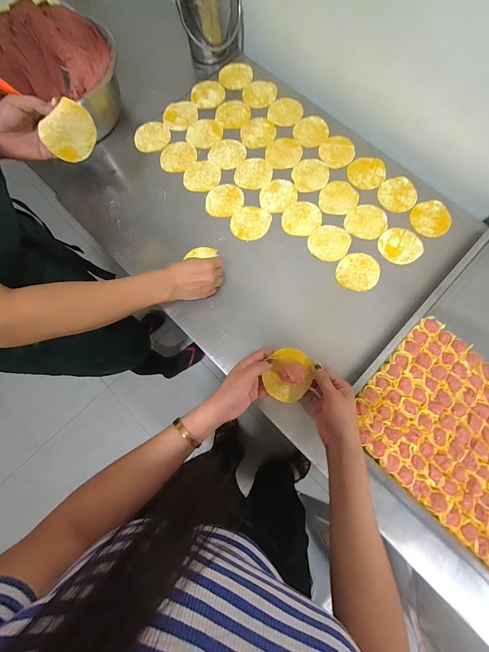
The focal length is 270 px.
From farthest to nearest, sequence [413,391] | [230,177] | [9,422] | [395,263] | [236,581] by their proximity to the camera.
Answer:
[9,422]
[230,177]
[395,263]
[413,391]
[236,581]

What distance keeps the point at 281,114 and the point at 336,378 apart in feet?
2.093

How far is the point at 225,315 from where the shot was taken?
55.5 cm

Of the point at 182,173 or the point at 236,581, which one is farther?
the point at 182,173

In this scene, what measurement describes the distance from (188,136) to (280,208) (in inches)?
11.17

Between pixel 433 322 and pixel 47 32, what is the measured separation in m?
0.876

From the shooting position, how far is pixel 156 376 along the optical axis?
1291mm

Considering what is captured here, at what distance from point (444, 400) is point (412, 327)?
134mm

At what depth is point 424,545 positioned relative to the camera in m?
0.448

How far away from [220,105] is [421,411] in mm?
796

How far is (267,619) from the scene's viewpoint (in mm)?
184

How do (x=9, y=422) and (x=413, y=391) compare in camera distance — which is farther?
(x=9, y=422)

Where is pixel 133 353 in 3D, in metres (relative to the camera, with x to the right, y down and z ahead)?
(-0.304, 0.076, 0.754)

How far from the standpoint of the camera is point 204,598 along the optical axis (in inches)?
7.09

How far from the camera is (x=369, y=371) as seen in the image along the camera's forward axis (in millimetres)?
472

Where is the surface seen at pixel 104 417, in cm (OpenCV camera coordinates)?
(-66.6, 43.7, 130.5)

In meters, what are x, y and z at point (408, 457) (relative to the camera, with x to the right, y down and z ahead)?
(0.270, 0.218, 0.453)

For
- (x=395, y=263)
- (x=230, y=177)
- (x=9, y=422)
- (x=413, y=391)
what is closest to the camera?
(x=413, y=391)

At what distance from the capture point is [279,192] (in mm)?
611

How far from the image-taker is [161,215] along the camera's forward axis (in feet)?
1.998

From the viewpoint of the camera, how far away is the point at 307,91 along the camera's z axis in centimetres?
72.0

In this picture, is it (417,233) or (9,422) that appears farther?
(9,422)

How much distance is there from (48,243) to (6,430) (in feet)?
4.453
